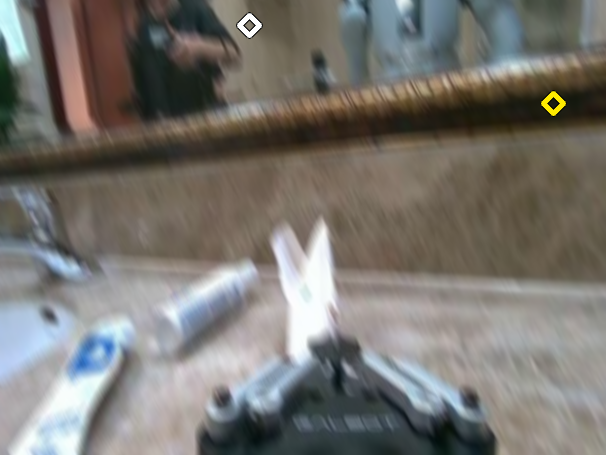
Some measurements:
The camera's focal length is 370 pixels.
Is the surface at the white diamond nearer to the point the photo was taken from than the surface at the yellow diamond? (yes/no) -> no
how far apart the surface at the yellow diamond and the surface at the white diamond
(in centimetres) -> 246.4 centimetres
